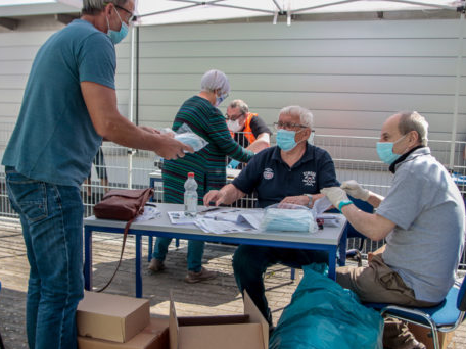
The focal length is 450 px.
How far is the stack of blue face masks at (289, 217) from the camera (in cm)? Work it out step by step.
Edge pixels: (262, 218), (315, 219)
Real span ≈ 28.6 cm
Span in pixels = √((315 - 262)² + (219 - 218)²) = 53 px
Distance = focal length · real span / span in pixels = 450 · 28.6 / 53 = 242.8 cm
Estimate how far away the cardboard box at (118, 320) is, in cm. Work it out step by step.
Edge pixels: (77, 311), (149, 323)
Real span ≈ 31.9 cm
Span in pixels = √((149 - 77)² + (323 - 311)²) = 73 px
Distance = focal length · real span / span in pixels = 450 · 31.9 / 73 = 196.6 cm
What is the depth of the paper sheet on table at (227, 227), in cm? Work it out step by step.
Edge pixels: (194, 222), (252, 230)
Real span ≈ 32.7 cm
Span in pixels = √((252 - 194)² + (230 - 222)²) = 59 px
Distance = focal length · real span / span in pixels = 450 · 32.7 / 59 = 249.4 cm
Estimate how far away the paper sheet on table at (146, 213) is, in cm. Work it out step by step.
Edge pixels: (134, 220), (160, 211)
Real span ≈ 17.1 cm
Span in pixels = √((160 - 134)² + (220 - 211)²) = 28 px
Distance = focal length · real span / span in pixels = 450 · 17.1 / 28 = 274.8 cm
